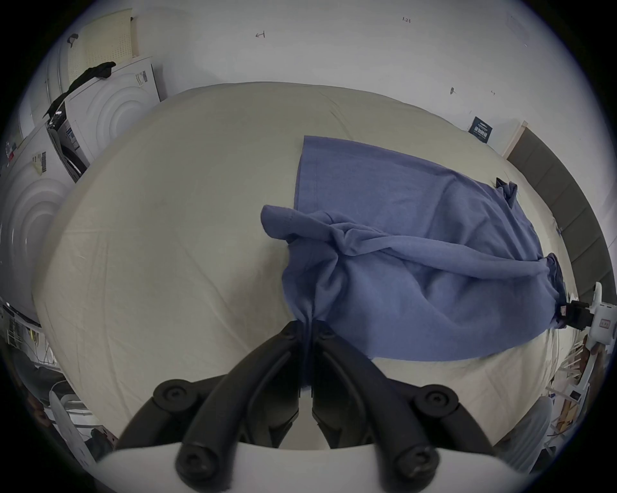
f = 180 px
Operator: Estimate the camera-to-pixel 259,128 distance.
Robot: 27.4 cm.
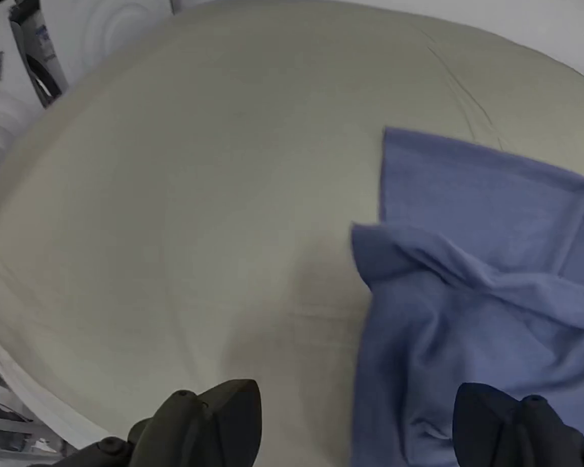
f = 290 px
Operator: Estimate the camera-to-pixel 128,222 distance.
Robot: 24.1 cm.
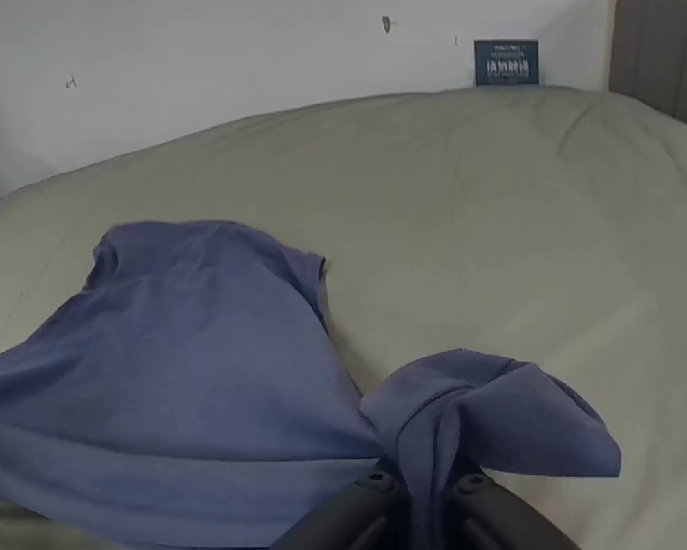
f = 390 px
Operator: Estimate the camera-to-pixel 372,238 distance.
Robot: 41.2 cm.
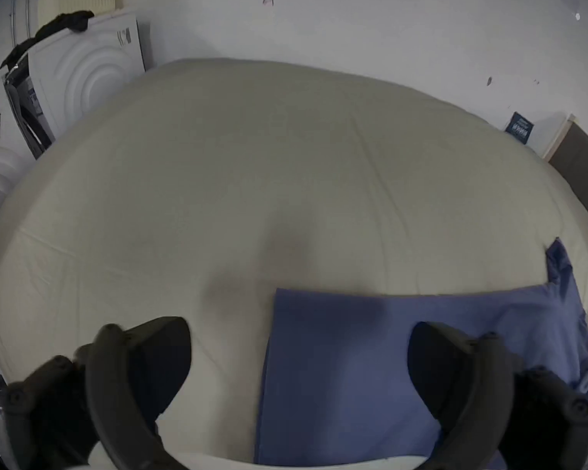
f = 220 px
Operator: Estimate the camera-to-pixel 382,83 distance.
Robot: 58.9 cm.
